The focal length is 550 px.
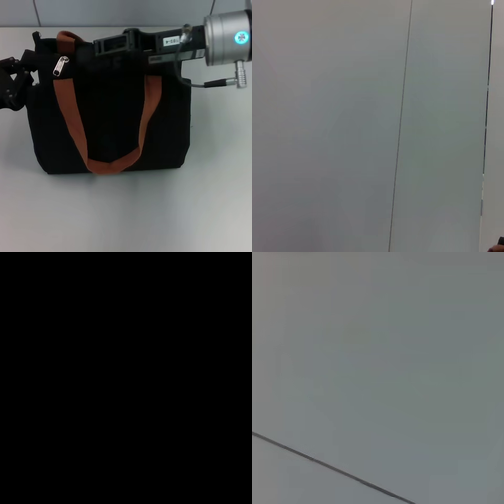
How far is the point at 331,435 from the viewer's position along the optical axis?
0.714 meters

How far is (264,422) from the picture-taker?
0.703m

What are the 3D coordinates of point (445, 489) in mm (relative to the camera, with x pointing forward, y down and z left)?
(738, 152, -92)

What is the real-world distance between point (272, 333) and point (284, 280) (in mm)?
67

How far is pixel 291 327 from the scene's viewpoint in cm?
69.7

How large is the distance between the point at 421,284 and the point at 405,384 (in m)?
0.131

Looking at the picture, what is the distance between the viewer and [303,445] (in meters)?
0.711

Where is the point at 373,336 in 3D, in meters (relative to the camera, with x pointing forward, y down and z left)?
(0.710, -0.054, 0.006)

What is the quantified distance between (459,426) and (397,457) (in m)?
0.093

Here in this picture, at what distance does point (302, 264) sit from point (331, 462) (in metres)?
0.252

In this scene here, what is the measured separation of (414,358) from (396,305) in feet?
0.236

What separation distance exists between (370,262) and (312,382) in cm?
16.9

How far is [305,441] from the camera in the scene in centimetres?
71.1

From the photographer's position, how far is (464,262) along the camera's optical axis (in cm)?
71.5

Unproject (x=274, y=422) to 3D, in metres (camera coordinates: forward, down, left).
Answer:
(0.704, 0.056, 0.129)

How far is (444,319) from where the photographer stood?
0.719 m

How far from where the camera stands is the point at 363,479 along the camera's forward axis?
2.371 ft

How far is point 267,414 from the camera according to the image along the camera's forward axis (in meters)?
0.703
